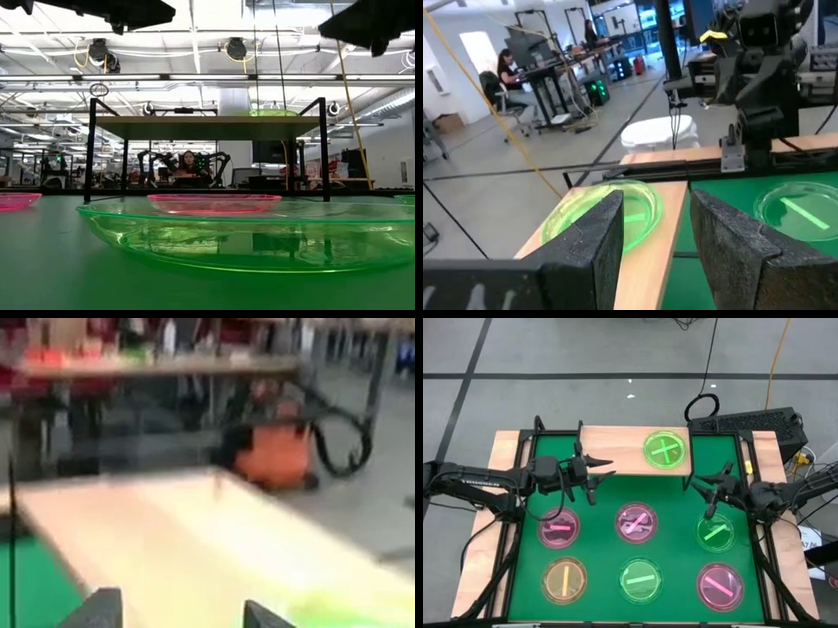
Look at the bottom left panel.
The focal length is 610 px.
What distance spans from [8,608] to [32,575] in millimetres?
73

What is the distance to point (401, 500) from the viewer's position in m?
3.47

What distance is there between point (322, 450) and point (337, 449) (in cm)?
30.7

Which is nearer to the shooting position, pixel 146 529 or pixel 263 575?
pixel 263 575

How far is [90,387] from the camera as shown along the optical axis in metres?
3.30

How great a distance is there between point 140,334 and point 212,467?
35.68 inches

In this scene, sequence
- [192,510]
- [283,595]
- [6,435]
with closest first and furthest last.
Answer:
[283,595] → [192,510] → [6,435]

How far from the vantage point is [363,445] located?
3.81 meters

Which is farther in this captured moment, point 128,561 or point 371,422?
point 371,422

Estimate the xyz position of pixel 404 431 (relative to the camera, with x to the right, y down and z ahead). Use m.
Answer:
(1.533, -0.315, 5.093)

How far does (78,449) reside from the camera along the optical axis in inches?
116.15

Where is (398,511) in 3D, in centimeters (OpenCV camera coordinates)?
(97.7, 20.9, 331.0)

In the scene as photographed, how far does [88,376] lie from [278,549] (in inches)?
105.59

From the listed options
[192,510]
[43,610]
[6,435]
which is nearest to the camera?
[192,510]

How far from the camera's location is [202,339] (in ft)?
12.86

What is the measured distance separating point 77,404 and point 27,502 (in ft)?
8.76

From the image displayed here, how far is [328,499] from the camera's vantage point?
339.3 centimetres

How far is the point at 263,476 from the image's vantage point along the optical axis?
3.35 metres

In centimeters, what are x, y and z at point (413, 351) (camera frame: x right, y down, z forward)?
(195.2, -115.5, 624.4)

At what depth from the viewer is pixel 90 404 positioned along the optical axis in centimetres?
304.8

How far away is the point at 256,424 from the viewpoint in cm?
323.7

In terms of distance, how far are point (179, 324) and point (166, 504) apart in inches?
133.40
